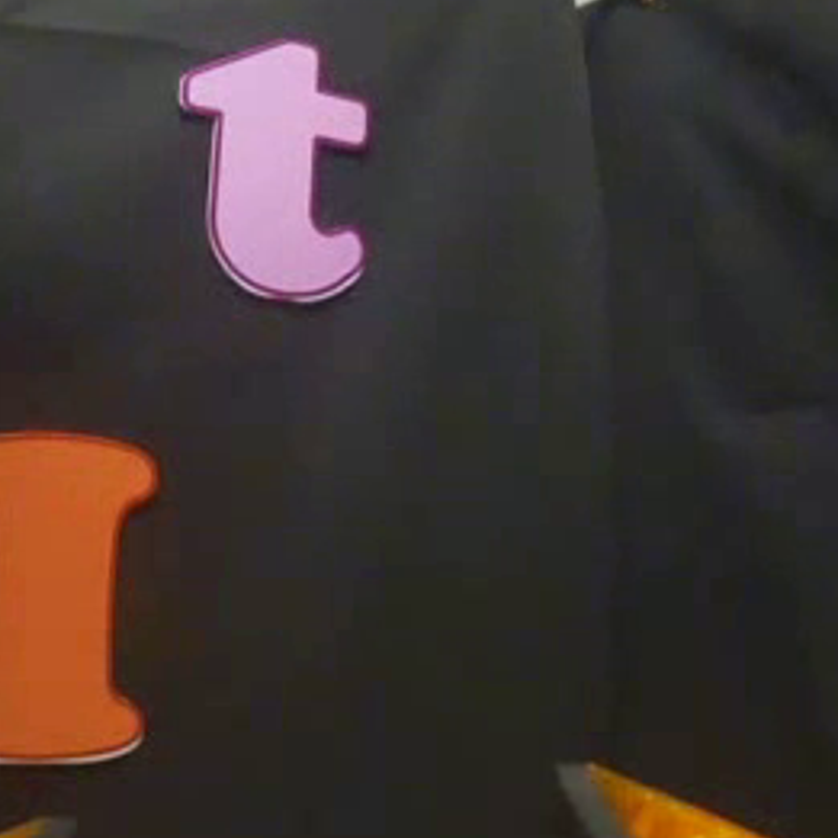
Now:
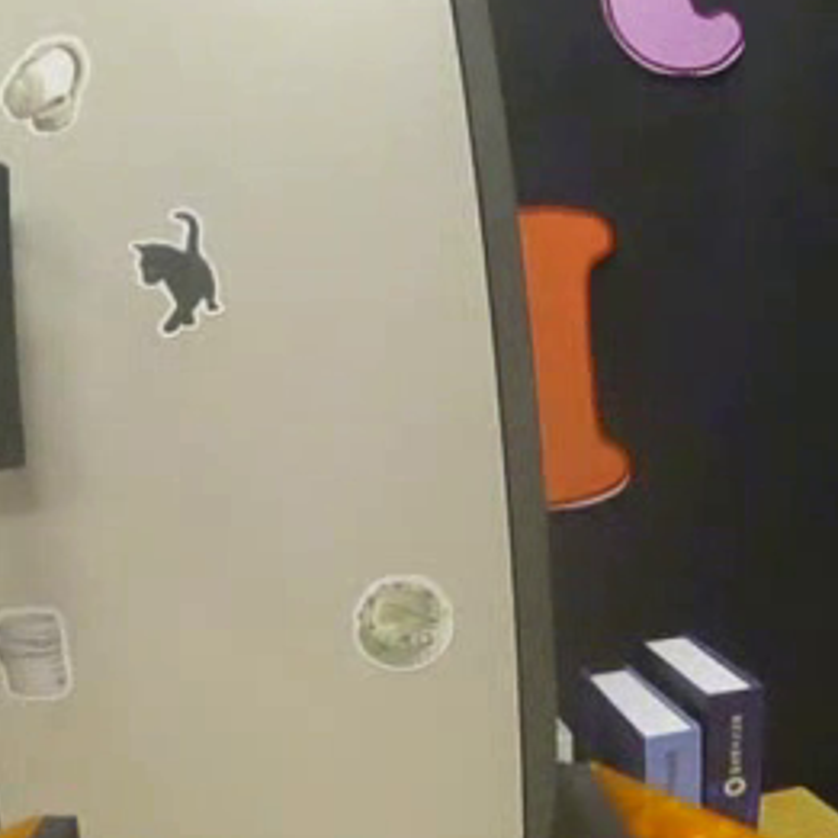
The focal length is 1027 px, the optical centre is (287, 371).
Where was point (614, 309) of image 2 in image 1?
[145, 559]
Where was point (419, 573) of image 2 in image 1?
out of view
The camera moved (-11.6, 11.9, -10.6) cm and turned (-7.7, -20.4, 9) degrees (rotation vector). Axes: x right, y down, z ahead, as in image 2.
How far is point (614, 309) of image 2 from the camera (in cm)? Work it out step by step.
Same point in image 1: (145, 559)
Lens distortion: too large to triangulate
Depth ≈ 93.8 cm
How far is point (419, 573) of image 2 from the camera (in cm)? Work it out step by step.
Same point in image 1: out of view, so can't triangulate
Depth ≈ 42.3 cm
